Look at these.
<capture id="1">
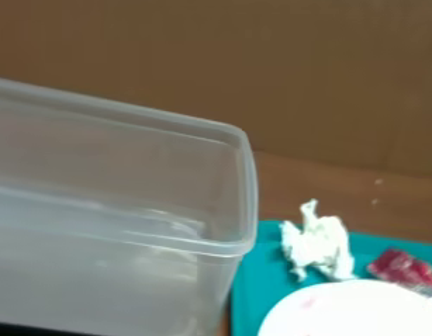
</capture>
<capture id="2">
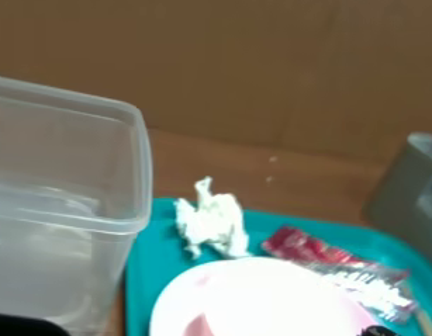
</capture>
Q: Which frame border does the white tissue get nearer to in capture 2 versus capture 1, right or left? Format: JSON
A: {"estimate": "left"}
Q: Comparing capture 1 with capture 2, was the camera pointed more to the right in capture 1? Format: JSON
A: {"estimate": "no"}
